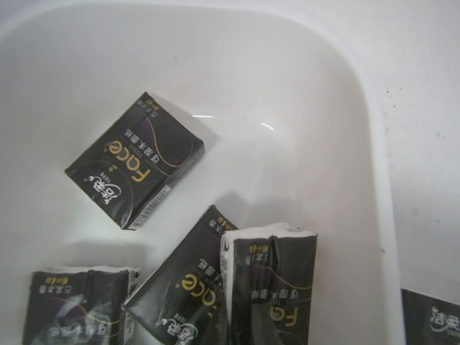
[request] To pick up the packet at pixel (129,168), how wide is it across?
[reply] 6.1 cm
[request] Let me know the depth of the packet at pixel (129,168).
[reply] 11.6 cm
